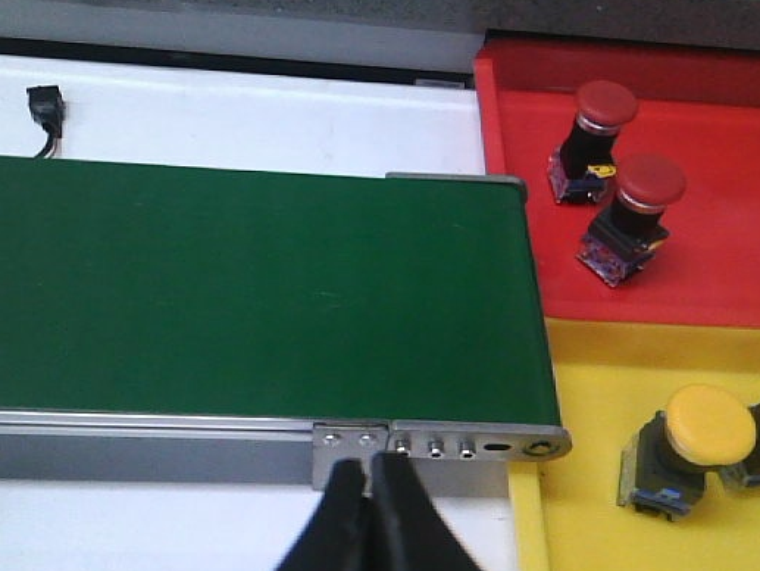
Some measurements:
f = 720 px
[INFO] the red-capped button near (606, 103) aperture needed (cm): 3.6
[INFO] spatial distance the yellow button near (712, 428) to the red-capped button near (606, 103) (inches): 8.6
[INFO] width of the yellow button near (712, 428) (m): 0.036
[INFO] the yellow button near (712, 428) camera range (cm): 31.1
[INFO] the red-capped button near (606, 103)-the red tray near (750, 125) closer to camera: red-capped button
